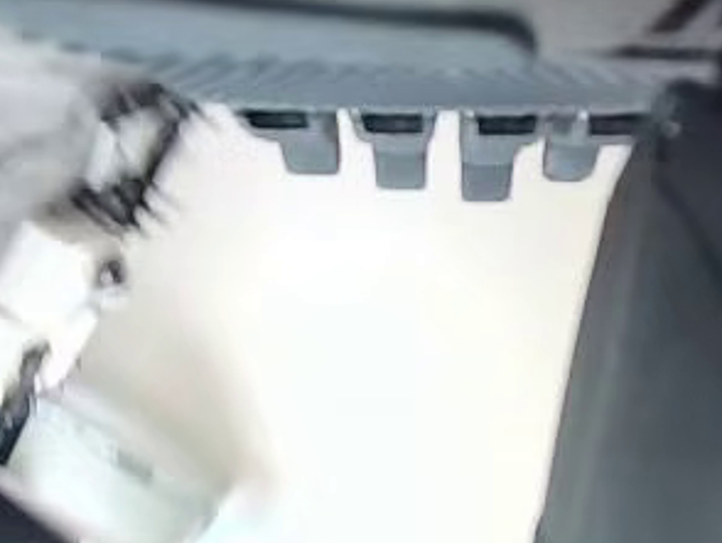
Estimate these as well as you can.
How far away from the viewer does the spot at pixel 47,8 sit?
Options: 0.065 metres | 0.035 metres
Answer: 0.065 metres
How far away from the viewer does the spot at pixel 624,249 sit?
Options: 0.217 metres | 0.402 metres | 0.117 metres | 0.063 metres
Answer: 0.063 metres
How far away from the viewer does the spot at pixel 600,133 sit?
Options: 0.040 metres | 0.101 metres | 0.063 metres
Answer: 0.101 metres
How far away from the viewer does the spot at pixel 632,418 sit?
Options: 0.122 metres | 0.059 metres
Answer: 0.059 metres
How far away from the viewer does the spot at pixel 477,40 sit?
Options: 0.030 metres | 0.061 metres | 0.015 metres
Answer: 0.061 metres
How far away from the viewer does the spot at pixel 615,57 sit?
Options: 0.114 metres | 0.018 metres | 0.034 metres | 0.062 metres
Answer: 0.062 metres
